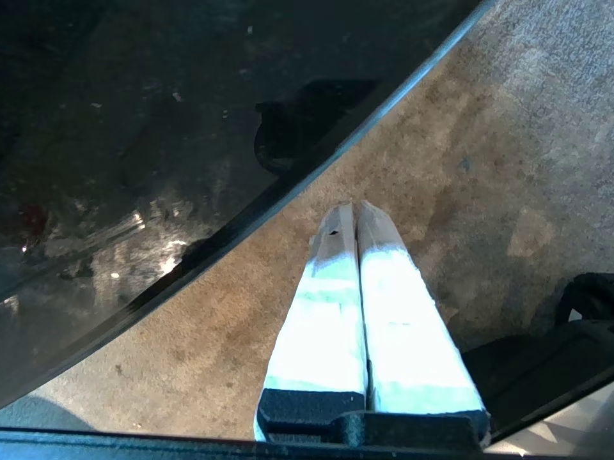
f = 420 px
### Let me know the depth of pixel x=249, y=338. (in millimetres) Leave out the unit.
566

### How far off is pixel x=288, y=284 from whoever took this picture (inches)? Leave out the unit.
21.7

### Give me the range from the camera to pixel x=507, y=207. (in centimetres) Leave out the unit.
51.6

